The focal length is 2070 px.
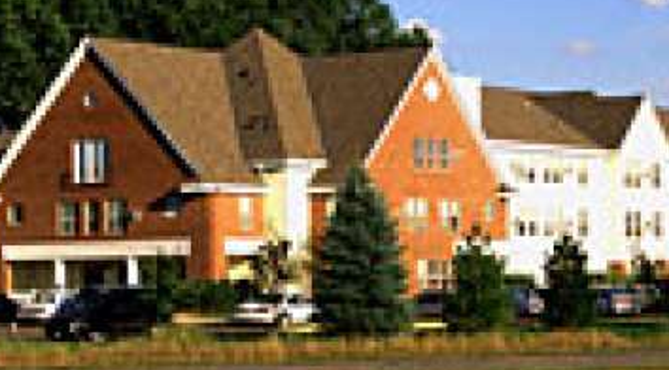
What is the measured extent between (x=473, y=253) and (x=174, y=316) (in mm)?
17458

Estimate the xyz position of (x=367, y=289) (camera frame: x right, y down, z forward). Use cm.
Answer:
(90, 285, 5622)

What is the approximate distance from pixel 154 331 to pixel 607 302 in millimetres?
21623

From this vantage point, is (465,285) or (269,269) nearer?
(465,285)

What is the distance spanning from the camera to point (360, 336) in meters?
55.1

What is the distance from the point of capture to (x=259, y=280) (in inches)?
3107

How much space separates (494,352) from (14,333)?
22871mm

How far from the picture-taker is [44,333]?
65057 mm

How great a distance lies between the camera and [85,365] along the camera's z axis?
4836cm

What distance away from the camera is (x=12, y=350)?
5130 cm

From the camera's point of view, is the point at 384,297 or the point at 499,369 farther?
the point at 384,297

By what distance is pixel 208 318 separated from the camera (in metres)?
72.2

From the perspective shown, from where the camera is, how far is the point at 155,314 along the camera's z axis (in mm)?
62404

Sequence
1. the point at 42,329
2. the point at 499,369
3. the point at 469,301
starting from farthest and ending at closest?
the point at 42,329 > the point at 469,301 > the point at 499,369

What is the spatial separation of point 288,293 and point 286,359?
89.9 feet

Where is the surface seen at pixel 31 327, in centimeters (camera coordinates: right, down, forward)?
(-1087, 512, 7383)

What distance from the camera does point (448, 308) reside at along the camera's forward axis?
185ft

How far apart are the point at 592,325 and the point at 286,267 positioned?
23.1 metres

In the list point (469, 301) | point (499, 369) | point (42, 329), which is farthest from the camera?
point (42, 329)

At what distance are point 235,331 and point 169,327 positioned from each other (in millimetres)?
2779

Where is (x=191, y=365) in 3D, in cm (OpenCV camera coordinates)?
(-329, 417, 4764)

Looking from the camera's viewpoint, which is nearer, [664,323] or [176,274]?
[664,323]

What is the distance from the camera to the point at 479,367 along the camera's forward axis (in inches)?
1730
